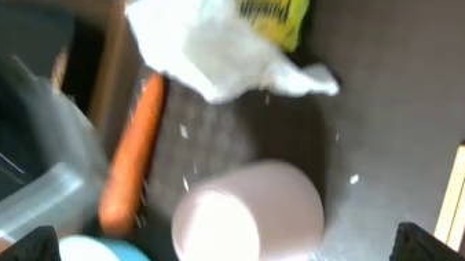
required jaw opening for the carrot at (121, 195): 3 centimetres
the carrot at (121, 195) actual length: 14 centimetres
